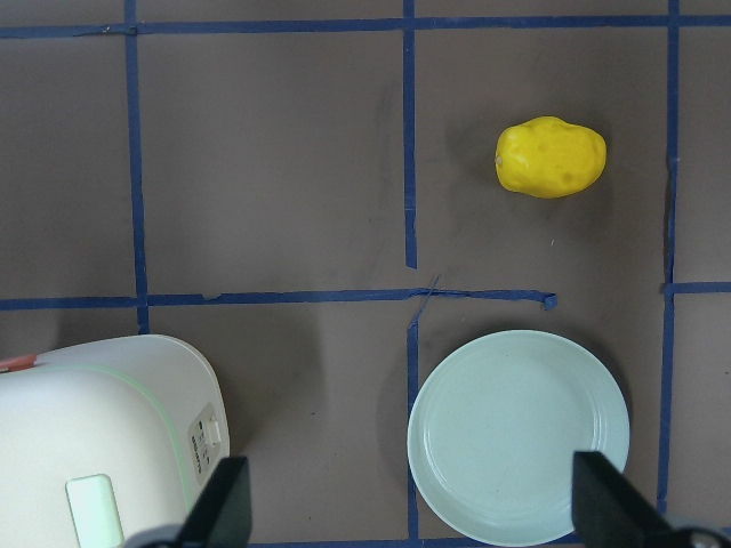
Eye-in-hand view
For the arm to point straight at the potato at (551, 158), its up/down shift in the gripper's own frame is 13 centimeters up.
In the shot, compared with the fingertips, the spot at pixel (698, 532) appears lower.
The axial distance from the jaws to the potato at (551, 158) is 27 centimeters.
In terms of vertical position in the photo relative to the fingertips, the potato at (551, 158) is further up.
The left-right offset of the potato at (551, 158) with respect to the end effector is 13 centimeters right.
